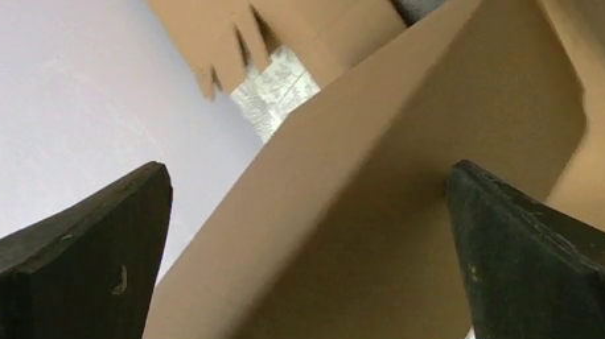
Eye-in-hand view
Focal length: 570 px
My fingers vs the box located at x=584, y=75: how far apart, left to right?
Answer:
right by 84 mm
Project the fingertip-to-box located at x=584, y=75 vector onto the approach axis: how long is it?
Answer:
about 35 mm
